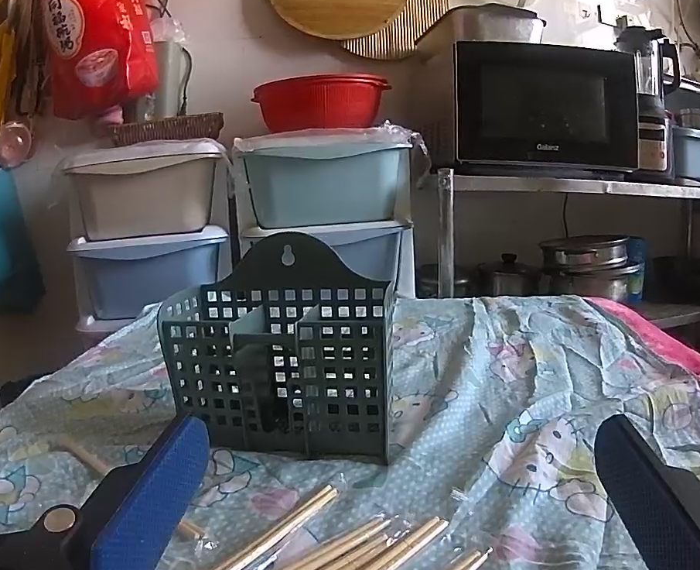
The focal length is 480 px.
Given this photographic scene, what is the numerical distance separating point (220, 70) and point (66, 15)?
17.55 inches

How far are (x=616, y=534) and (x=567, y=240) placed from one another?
103.8 centimetres

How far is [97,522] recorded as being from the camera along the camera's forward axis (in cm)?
6.8

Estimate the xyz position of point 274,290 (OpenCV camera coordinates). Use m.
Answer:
(-0.063, 0.005, 0.399)

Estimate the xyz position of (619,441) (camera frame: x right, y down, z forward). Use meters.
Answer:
(0.058, 0.035, 0.088)

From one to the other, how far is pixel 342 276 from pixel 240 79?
37.43 inches

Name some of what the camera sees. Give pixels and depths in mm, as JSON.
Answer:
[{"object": "dark green perforated utensil holder", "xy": [284, 372], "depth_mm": 337}, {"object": "microwave", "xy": [543, 108], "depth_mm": 847}]

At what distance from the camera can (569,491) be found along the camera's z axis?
0.880 feet

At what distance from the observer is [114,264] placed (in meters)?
0.849

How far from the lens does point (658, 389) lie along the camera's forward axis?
0.347m

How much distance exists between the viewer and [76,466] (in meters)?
0.313

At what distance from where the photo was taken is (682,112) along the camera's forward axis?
1116 millimetres

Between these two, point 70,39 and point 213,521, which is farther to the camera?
point 70,39

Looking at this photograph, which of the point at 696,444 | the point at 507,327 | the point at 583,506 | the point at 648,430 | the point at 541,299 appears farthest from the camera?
the point at 541,299

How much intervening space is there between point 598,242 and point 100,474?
1106mm

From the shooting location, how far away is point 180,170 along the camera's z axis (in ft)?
2.785

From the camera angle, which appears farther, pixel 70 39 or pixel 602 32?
pixel 602 32

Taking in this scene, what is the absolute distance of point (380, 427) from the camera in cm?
33.2
